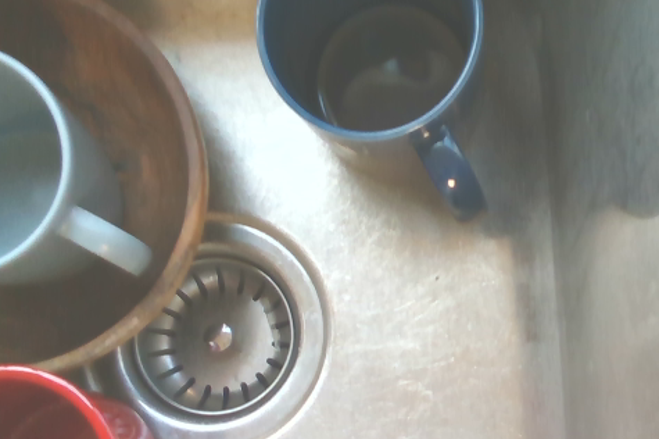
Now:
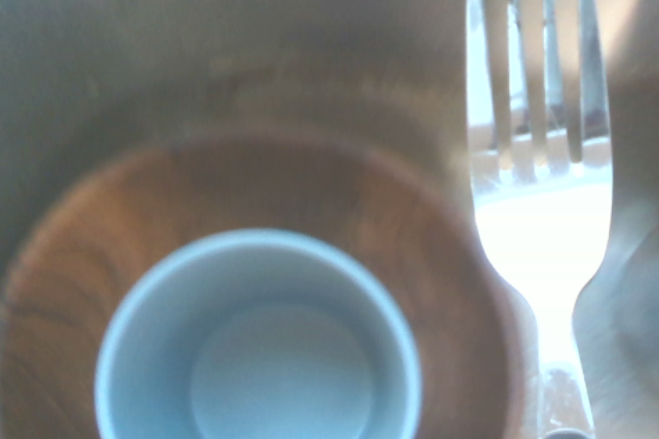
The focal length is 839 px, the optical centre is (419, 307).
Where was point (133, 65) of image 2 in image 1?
out of view
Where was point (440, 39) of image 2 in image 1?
out of view
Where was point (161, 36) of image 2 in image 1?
out of view
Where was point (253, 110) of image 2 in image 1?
out of view
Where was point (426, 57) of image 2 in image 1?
out of view
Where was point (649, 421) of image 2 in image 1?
[349, 191]
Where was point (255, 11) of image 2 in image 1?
out of view
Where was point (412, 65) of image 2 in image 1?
out of view
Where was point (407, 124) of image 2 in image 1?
out of view
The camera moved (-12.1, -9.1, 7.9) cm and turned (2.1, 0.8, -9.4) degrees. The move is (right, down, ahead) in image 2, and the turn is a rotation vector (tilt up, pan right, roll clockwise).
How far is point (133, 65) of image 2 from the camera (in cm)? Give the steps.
In image 1: out of view, so can't triangulate
Estimated depth: about 30.5 cm
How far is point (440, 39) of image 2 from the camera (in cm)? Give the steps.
In image 1: out of view, so can't triangulate
Estimated depth: about 31.3 cm
